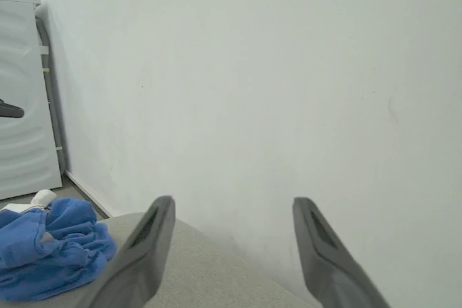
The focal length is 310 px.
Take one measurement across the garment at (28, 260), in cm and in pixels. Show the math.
Physical size ~ 11.5 cm
Opposite edges: (6, 206), (45, 299)
Size in pixels = sqrt((45 - 6)**2 + (299 - 206)**2) = 101 px
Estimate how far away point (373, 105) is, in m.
0.358
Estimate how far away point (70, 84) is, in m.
1.315
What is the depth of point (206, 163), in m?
0.656
